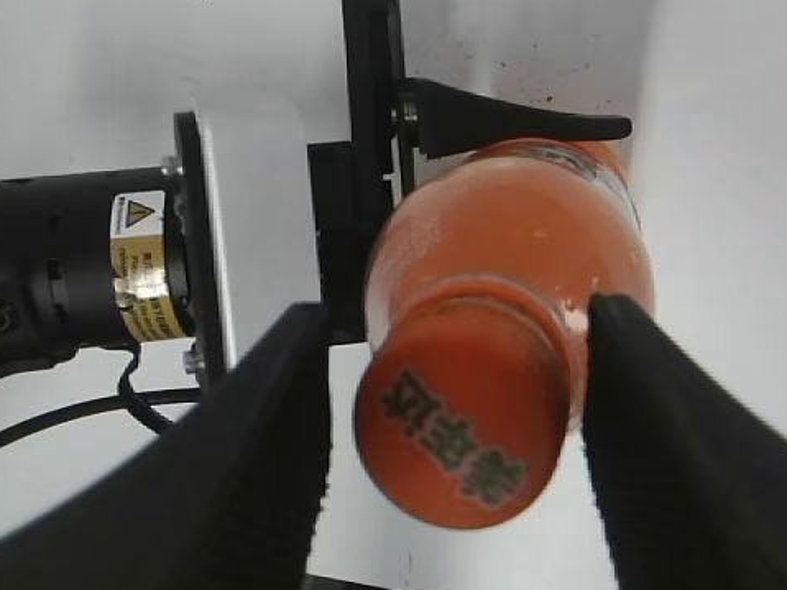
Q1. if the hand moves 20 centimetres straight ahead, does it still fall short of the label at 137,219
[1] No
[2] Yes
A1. 1

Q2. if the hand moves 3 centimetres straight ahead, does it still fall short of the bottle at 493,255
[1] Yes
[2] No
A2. 2

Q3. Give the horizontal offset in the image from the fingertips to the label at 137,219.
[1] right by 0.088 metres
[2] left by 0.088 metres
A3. 2

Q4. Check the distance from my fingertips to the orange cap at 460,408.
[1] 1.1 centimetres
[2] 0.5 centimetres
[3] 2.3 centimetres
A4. 3

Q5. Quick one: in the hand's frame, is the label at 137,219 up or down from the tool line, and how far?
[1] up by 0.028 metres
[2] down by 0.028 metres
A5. 2

